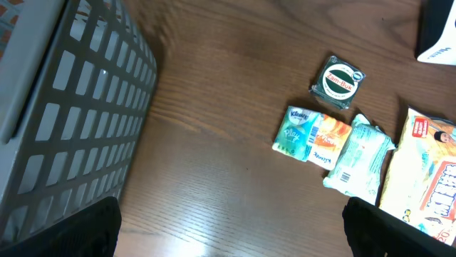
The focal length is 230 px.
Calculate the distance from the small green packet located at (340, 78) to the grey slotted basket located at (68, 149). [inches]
Approximately 14 inches
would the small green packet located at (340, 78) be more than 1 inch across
Yes
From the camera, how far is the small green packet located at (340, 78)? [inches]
Approximately 14 inches
